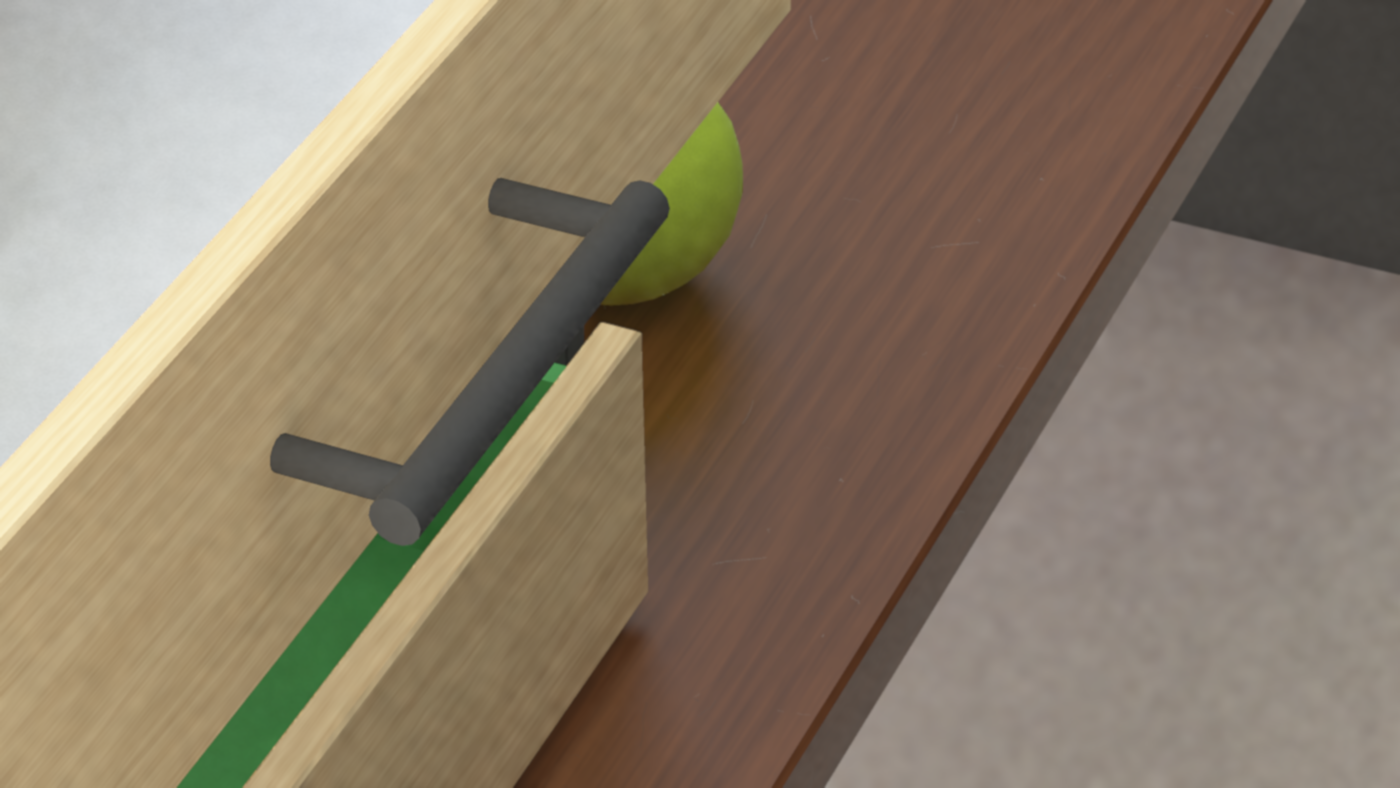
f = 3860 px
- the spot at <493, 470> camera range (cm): 98.9
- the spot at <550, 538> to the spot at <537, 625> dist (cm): 2.4
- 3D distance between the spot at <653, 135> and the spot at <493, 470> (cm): 13.6
